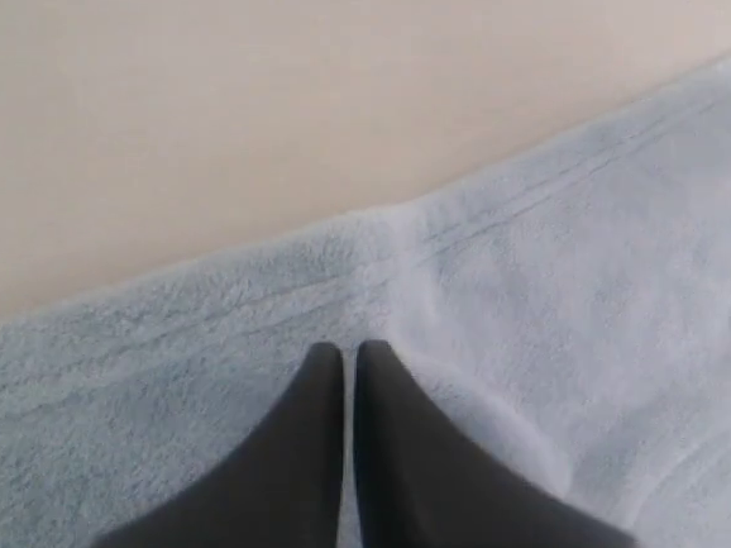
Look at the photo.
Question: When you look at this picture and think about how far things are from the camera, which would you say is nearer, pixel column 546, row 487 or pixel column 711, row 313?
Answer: Pixel column 546, row 487.

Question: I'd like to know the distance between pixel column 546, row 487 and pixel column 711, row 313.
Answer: 15.4 centimetres.

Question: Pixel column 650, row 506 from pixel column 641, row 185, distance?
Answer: 16.0 centimetres.

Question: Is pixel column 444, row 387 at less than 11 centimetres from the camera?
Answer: No.

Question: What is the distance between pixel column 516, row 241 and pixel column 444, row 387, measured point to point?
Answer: 8.0 centimetres.

